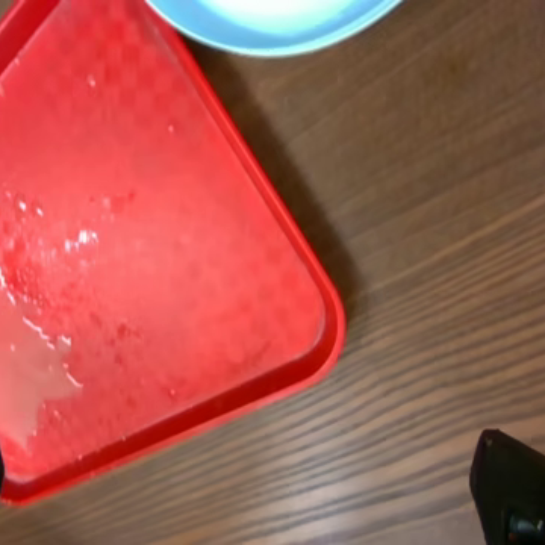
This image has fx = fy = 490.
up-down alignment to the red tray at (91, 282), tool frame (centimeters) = down by 9
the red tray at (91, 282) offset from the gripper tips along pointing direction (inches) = 10
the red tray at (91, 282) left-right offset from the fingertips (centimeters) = left by 11
